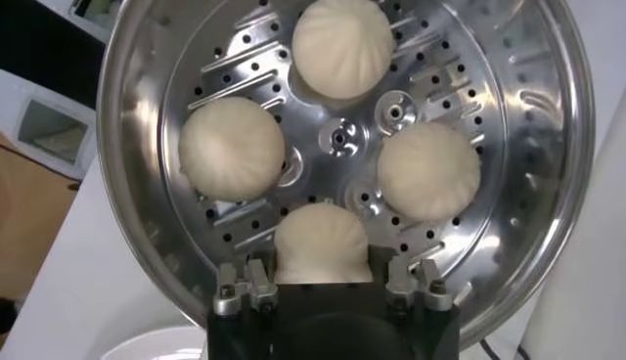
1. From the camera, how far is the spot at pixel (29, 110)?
It's about 87.7 cm away.
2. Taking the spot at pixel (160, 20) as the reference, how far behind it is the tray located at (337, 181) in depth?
Depth difference is 5.0 cm.
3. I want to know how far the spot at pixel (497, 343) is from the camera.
It's 41.6 cm away.
